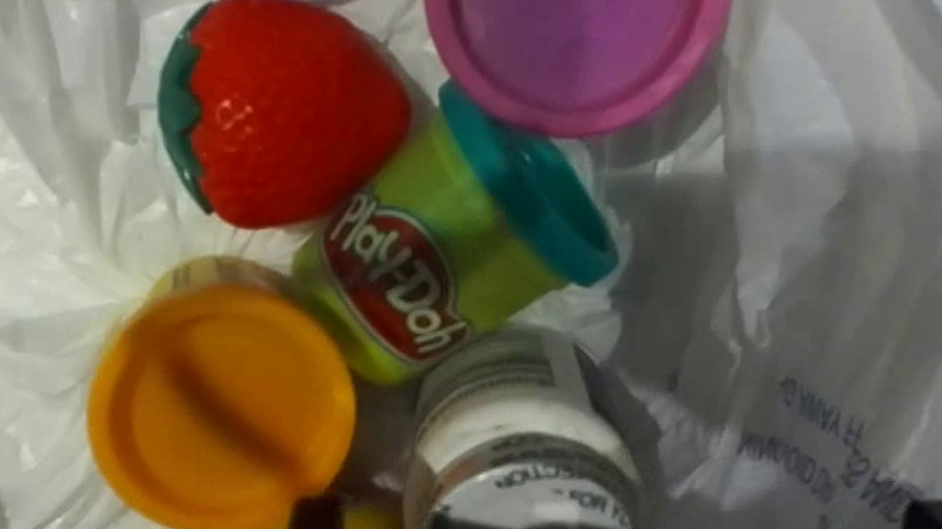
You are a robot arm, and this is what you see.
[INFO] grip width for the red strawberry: 4cm
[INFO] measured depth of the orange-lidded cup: 20cm
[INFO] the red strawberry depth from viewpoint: 20cm
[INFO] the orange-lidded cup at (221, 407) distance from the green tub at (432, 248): 5cm
